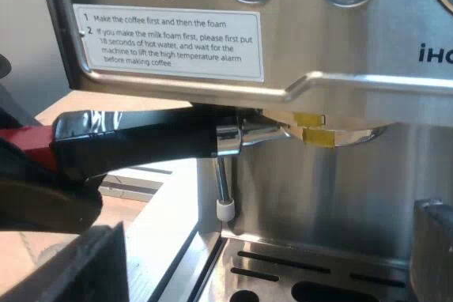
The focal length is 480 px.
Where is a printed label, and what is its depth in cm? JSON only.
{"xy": [170, 42], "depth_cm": 17.1}
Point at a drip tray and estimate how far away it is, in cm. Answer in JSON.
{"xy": [316, 271], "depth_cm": 33.1}
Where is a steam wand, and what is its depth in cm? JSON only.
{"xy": [223, 185], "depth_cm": 33.5}
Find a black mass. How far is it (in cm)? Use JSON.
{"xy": [39, 201], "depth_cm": 21.9}
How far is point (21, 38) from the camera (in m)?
1.115
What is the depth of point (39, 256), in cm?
40.9
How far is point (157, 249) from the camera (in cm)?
36.4
